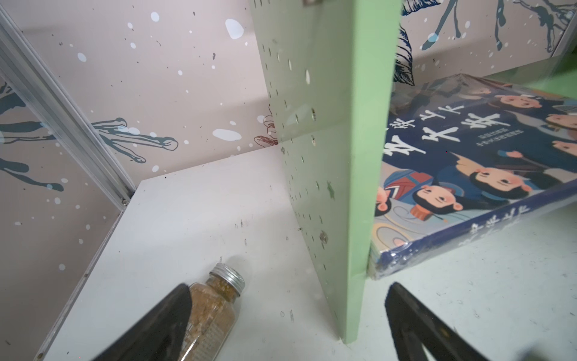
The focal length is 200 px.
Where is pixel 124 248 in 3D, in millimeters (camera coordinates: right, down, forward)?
(-269, 113, 335)

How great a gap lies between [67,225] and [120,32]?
1.089ft

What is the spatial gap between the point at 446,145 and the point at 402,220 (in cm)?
8.6

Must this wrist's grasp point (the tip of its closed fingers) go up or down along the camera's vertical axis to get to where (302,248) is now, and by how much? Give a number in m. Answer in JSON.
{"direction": "down", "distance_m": 0.044}

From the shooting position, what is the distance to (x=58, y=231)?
34.7 cm

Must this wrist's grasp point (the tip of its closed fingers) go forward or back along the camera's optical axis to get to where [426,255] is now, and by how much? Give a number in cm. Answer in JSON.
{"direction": "forward", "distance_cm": 2.3}

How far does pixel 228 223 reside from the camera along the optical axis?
341 millimetres

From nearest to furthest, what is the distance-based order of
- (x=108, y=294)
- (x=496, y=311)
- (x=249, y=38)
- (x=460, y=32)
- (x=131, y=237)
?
1. (x=496, y=311)
2. (x=108, y=294)
3. (x=131, y=237)
4. (x=249, y=38)
5. (x=460, y=32)

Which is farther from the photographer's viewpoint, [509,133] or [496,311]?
[496,311]

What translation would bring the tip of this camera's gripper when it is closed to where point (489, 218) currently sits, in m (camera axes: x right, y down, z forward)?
(0.114, -0.029, 0.019)

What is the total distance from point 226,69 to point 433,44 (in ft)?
1.629

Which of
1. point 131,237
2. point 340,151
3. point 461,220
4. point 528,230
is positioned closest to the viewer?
point 340,151

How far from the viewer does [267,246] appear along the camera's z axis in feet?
0.970

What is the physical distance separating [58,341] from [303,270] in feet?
0.997

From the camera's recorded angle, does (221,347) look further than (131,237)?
No

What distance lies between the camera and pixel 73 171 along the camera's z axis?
0.397 metres

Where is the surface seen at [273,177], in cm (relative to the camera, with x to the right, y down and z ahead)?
(-2.9, 0.3, 41.6)

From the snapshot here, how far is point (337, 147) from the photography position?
7.8 cm

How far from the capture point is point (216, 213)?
14.31 inches

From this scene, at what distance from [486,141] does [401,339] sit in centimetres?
15.2

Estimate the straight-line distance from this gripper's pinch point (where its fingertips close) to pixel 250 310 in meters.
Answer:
0.175

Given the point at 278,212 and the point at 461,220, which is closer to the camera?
the point at 461,220

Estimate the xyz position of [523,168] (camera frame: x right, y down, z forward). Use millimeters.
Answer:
(149, -4, 128)

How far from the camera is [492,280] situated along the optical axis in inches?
8.63

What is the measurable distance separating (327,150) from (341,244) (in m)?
0.050

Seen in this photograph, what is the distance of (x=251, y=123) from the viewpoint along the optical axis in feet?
1.616

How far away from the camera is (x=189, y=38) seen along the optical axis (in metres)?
0.383
